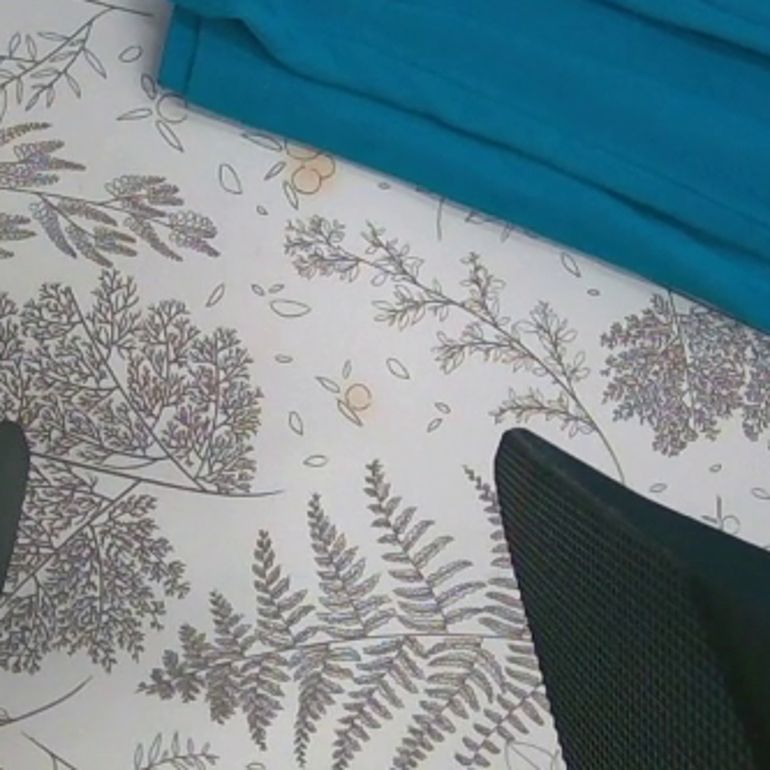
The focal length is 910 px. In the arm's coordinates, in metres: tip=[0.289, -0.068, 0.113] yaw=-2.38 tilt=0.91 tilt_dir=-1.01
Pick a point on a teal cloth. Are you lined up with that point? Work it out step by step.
Teal cloth: pixel (687, 28)
Going straight down, the gripper lands at: (167, 408)
Offset right in the image ≈ 0.155 m
Offset up in the image ≈ 0.115 m
Image right, in the arm's axes = (cos(yaw), sin(yaw)) = (cos(-2.38), sin(-2.38)) = (-0.724, -0.690)
Image up, in the arm's axes = (-sin(yaw), cos(yaw)) = (0.690, -0.724)
Move = offset right · image right + offset up · image up = 0.155 · (-0.724, -0.690) + 0.115 · (0.690, -0.724) = (-0.033, -0.190) m
Goal = tip + move = (0.289, -0.068) + (-0.033, -0.190) = (0.256, -0.258) m
Distance to move = √((-0.033)² + (-0.190)²) = 0.193 m
Lined up (within 0.02 m)? 0.193 ≥ 0.02, so no
